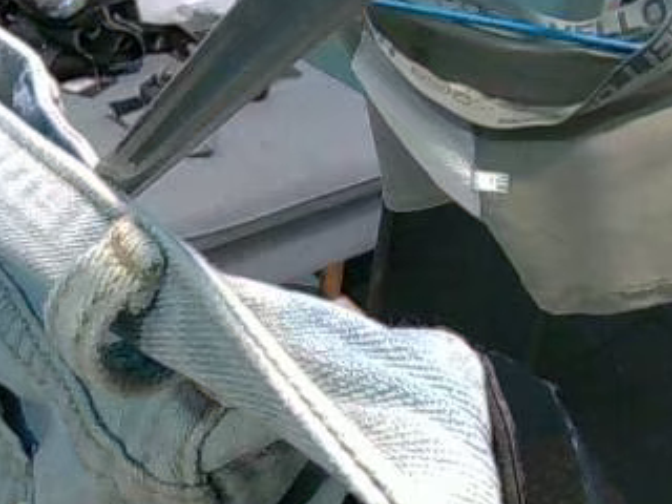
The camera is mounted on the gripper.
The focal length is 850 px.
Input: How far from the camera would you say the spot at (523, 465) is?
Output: approx. 7.7cm
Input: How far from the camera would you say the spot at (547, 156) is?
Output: approx. 62.0cm
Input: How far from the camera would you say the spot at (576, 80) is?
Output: approx. 60.4cm
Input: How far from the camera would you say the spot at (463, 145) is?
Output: approx. 64.2cm
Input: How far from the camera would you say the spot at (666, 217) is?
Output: approx. 61.5cm
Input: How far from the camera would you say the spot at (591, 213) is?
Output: approx. 62.2cm
